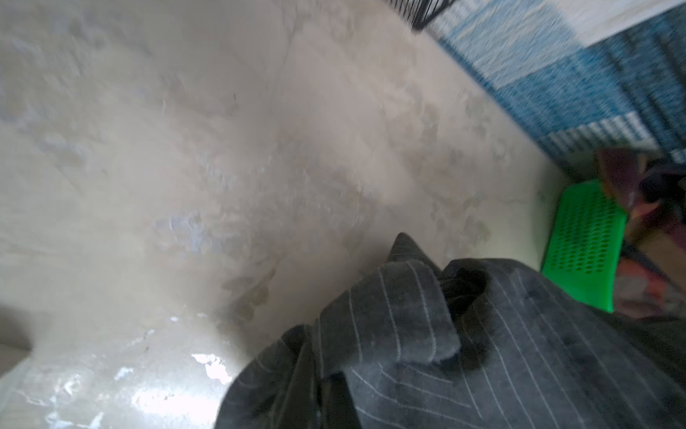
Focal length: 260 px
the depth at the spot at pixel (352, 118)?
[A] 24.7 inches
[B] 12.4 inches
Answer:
[B] 12.4 inches
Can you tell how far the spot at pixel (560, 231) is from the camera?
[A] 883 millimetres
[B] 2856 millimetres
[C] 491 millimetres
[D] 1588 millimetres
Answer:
[C] 491 millimetres
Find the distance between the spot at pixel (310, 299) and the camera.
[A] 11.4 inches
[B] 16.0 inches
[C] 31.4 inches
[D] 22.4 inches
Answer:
[A] 11.4 inches
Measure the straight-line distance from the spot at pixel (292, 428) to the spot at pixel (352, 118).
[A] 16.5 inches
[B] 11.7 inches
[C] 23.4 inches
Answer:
[B] 11.7 inches
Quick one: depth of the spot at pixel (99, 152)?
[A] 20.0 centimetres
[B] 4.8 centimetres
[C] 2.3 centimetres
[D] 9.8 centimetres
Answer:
[A] 20.0 centimetres
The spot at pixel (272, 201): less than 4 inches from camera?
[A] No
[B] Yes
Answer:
[A] No
